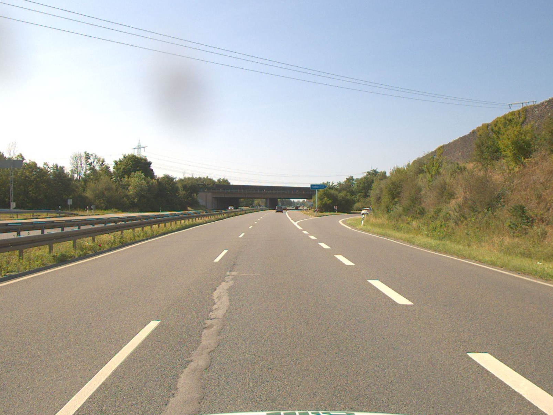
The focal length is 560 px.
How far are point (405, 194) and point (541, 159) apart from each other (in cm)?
1825

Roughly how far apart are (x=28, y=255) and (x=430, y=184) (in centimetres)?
3554

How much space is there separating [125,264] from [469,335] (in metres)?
10.1

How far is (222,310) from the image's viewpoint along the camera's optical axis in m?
8.27

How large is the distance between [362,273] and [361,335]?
6629 mm

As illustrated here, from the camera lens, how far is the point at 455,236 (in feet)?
92.5

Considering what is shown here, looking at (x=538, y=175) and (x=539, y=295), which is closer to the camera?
(x=539, y=295)

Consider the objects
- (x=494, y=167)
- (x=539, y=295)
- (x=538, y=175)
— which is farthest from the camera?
(x=494, y=167)

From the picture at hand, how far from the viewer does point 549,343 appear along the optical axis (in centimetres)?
651

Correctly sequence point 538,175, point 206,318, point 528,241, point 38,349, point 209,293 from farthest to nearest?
point 538,175
point 528,241
point 209,293
point 206,318
point 38,349

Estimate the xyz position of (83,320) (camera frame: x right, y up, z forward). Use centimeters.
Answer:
(-254, -142, 738)

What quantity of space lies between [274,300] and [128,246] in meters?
12.8

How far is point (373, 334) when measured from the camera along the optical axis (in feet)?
22.2

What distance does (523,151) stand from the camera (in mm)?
28923

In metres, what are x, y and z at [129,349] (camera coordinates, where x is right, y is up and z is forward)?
(-1.54, -1.42, 5.89)

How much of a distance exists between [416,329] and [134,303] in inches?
170

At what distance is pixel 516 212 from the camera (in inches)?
920

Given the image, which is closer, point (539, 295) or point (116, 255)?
point (539, 295)

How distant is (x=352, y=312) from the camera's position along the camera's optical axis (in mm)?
8309

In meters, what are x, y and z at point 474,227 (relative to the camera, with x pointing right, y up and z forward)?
(10.02, -0.94, 28.21)

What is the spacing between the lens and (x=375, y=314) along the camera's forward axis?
8151mm

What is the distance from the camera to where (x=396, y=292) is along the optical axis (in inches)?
410
